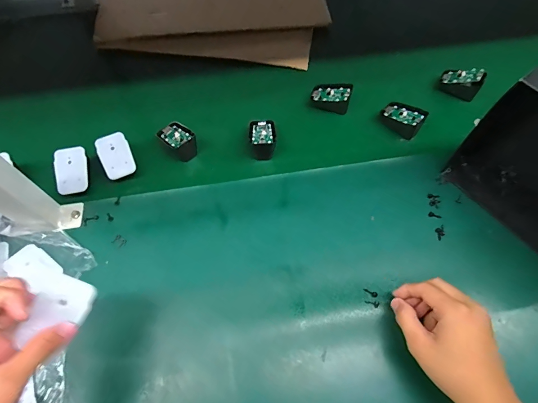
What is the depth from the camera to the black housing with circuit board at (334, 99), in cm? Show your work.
Edge pixels: (309, 99), (350, 99)
True span across the view ≈ 7.0 cm
Span in the image = 350 - 309 = 41 px
Focal length ≈ 330 px
Distance from the camera = focal length * true span / span in the image = 330 * 7.0 / 41 = 56.3 cm
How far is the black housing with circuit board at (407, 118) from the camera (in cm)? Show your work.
Edge pixels: (385, 106), (419, 129)
True span across the view ≈ 6.9 cm
Span in the image = sqrt((419 - 385)^2 + (129 - 106)^2) = 41 px
Distance from the camera = focal length * true span / span in the image = 330 * 6.9 / 41 = 55.5 cm
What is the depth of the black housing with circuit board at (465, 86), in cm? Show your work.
Edge pixels: (437, 84), (483, 84)
True span across the view ≈ 8.1 cm
Span in the image = 483 - 437 = 46 px
Distance from the camera = focal length * true span / span in the image = 330 * 8.1 / 46 = 58.1 cm
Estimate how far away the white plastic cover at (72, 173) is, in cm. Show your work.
Edge pixels: (70, 147), (70, 194)
True span across the view ≈ 7.0 cm
Span in the image = 194 - 147 = 47 px
Distance from the camera = focal length * true span / span in the image = 330 * 7.0 / 47 = 49.1 cm
